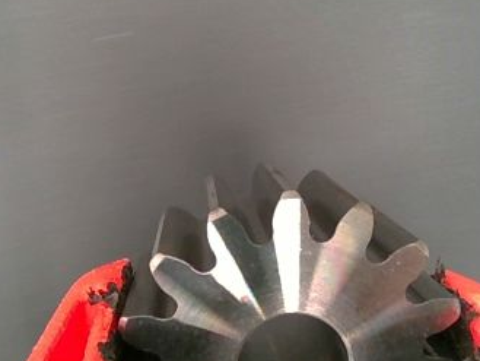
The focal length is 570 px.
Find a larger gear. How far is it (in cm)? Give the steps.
Location: (292, 355)
Edge pixels: (121, 331), (439, 331)
Size in pixels = 439 - 121 = 318 px
True size ≈ 4.4 cm
Depth = focal length × true size / size in pixels = 570 × 4.4 / 318 = 7.9 cm
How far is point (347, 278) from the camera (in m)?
0.08
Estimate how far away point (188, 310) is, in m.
0.08
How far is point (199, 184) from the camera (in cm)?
17.2
